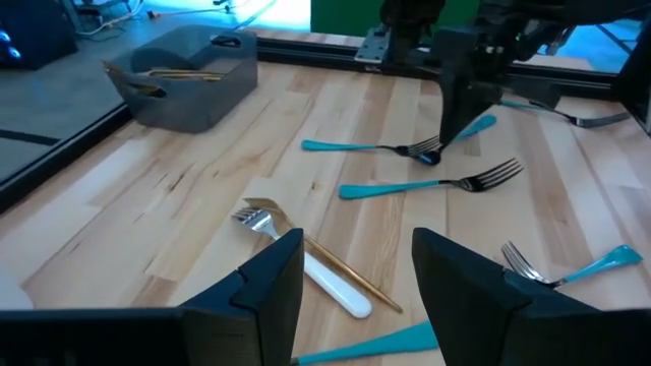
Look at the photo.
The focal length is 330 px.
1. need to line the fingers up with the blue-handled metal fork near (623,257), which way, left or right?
Right.
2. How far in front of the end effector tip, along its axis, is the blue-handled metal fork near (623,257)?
Approx. 16.0 centimeters.
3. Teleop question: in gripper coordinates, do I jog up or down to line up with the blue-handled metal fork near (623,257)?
Down.
